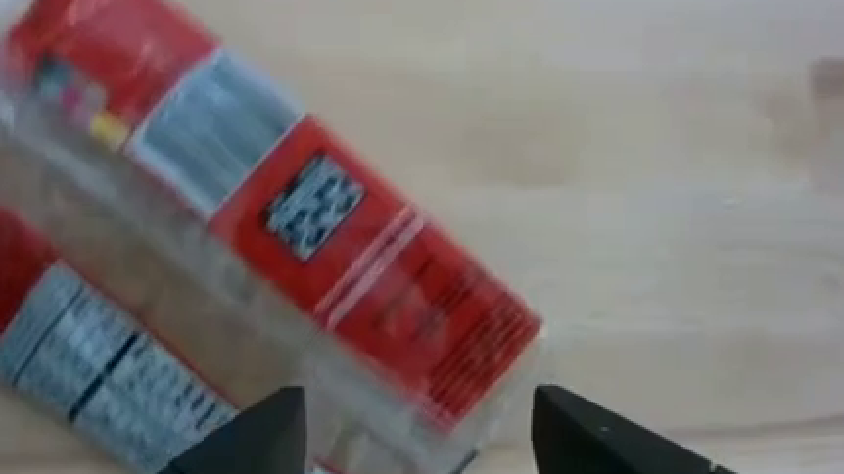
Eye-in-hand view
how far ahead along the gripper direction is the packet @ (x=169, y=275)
In the pointing direction, the distance still to close between the jaws and the packet @ (x=169, y=275) is 0.05 m.
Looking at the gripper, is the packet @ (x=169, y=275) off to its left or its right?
With respect to the fingers, the packet @ (x=169, y=275) is located on the left.
